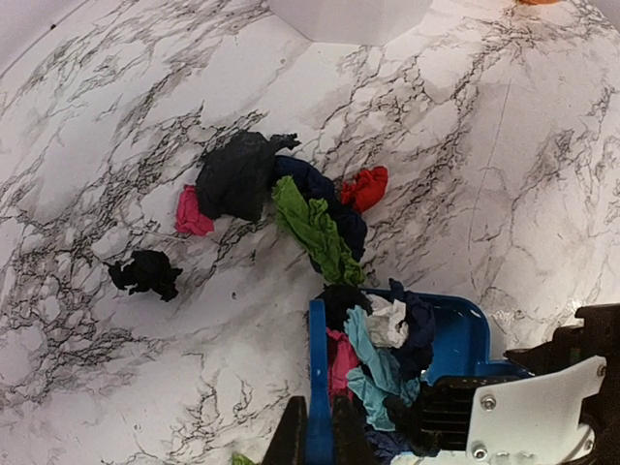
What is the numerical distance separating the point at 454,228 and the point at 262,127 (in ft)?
0.557

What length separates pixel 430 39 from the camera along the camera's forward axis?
0.868 ft

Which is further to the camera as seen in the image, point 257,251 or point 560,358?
point 257,251

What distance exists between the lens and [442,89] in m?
0.255

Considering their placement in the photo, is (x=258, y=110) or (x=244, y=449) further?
(x=258, y=110)

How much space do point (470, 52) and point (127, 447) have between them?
48.0 cm

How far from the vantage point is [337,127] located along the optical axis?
9.74 inches

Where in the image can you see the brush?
[316, 373]

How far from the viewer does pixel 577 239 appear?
237mm

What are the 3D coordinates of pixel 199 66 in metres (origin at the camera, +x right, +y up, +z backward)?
(-0.106, 0.156, -0.256)

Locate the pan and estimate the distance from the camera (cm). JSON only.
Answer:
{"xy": [463, 339], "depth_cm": 21.7}

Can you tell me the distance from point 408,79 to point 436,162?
3.16 inches

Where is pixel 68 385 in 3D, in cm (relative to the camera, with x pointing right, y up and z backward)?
(-22.0, -13.0, -21.3)

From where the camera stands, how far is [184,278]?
22.9 centimetres

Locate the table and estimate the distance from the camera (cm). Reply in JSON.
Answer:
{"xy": [503, 145], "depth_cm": 24.8}

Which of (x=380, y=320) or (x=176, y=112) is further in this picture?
(x=176, y=112)

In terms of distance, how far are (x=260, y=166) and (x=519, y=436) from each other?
0.218 metres

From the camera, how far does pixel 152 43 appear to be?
0.857ft

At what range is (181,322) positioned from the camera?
224mm

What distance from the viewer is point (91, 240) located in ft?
0.760
